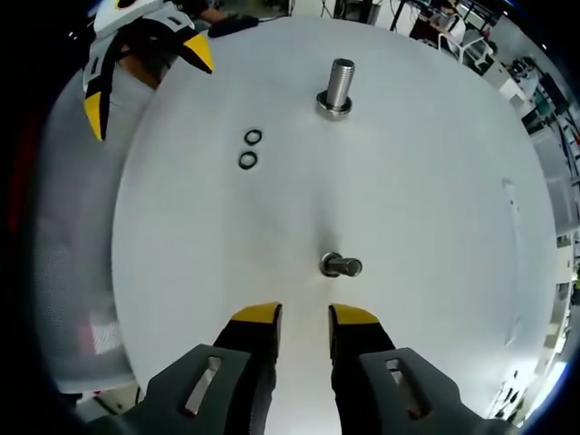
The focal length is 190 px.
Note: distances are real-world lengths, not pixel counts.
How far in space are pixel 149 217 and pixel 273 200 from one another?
5.13 inches

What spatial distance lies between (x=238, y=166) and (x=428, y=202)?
0.187 meters

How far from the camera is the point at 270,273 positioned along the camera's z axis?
145mm

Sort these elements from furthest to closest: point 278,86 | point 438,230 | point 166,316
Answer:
point 278,86
point 438,230
point 166,316

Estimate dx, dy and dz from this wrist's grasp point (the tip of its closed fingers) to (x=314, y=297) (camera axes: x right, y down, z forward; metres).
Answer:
(0.010, -0.002, 0.016)

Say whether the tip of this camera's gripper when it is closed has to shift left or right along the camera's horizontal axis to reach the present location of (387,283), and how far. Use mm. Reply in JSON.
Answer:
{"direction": "right", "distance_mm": 73}

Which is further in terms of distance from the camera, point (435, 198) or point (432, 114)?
point (432, 114)

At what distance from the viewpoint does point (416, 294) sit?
142 millimetres

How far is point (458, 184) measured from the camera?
0.551ft

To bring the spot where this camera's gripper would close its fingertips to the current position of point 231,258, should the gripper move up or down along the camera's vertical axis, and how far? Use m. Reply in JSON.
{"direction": "up", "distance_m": 0.032}

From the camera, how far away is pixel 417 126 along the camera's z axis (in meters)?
0.182

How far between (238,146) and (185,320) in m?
0.169

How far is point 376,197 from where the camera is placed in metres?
0.160

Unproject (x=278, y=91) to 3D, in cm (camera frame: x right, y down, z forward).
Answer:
(-2.0, -15.1, 18.6)

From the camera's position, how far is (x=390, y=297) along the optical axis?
14.1cm

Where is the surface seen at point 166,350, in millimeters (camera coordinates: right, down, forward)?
(-128, 127, 125)

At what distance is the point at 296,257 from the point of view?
148mm

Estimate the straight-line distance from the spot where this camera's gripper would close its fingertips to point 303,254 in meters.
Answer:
0.043

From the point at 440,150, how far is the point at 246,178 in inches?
8.94

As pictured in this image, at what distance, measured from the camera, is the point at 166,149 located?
0.169 m

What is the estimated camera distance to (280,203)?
0.157 metres

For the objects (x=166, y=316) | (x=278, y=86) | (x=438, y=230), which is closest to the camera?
(x=166, y=316)

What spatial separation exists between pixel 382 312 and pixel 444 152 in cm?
20.1

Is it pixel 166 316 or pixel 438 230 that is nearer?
pixel 166 316

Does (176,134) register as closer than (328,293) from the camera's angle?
No

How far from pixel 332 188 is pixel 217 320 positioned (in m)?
0.148

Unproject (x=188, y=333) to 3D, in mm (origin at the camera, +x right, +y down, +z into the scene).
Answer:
(-97, 100, 131)
